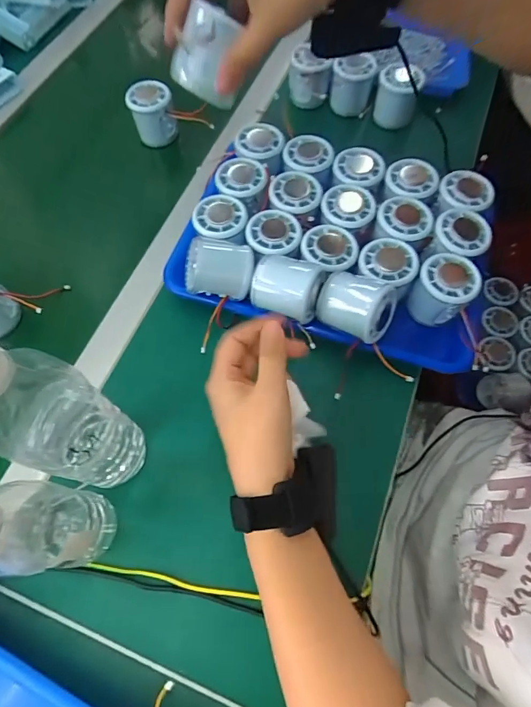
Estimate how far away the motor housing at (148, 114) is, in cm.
55.1
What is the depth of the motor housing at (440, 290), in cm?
41.6
